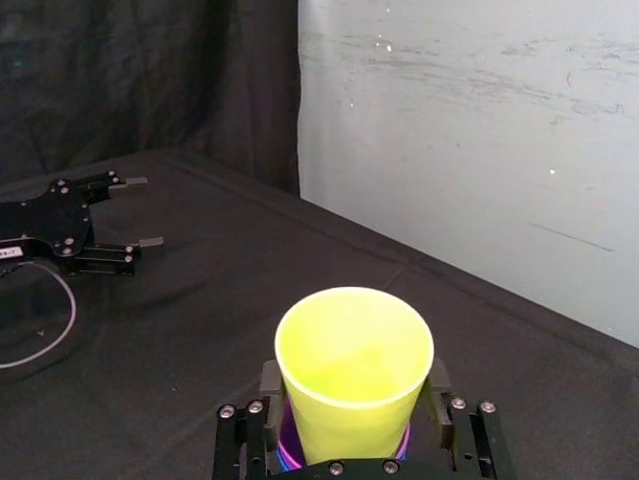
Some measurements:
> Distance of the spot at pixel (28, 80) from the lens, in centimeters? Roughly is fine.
About 63cm from the camera.
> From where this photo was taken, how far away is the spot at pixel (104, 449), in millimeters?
It's roughly 277mm from the lens.
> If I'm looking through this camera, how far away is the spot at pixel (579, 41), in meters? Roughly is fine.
The depth is 0.51m.
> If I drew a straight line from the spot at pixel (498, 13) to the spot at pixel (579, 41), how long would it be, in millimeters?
They're about 118mm apart.
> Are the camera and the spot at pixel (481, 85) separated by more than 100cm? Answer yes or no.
no
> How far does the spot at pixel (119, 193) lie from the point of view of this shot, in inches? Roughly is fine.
The camera is 15in from the spot at pixel (119, 193).
